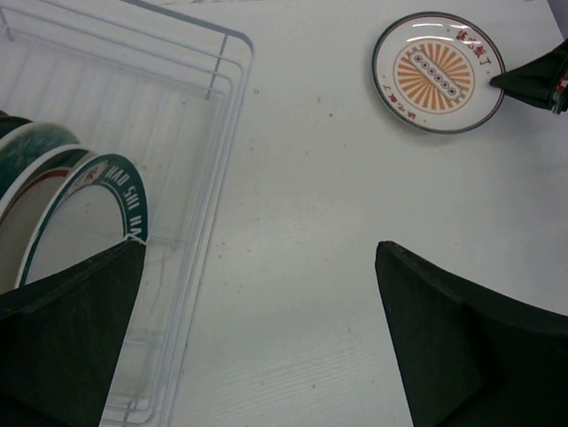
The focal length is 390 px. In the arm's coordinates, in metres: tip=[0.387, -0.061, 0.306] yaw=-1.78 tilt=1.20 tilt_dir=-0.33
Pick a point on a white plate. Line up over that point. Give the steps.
White plate: at (16, 214)
Going straight down, the gripper lands at: (191, 298)
Gap right in the image ~ -0.131 m
Gap up in the image ~ 0.042 m
Image right, in the arm's axes = (cos(yaw), sin(yaw)) = (cos(-1.78), sin(-1.78)) = (-0.208, -0.978)
Image up, in the arm's axes = (-sin(yaw), cos(yaw)) = (0.978, -0.208)
Move = gap right * image right + gap up * image up = -0.131 * (-0.208, -0.978) + 0.042 * (0.978, -0.208) = (0.068, 0.119) m
New position = tip + move = (0.387, -0.061) + (0.068, 0.119) = (0.455, 0.058) m
Distance to move = sqrt(0.068**2 + 0.119**2) = 0.137 m
Lined up before moving (within 0.02 m)? 0.137 >= 0.02, so no
